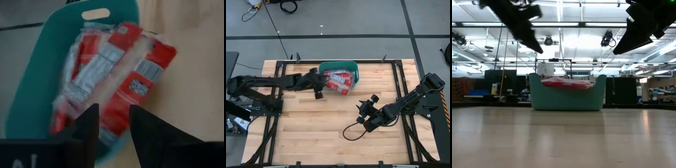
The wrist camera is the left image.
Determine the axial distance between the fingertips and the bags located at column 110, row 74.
roughly 11.7 cm

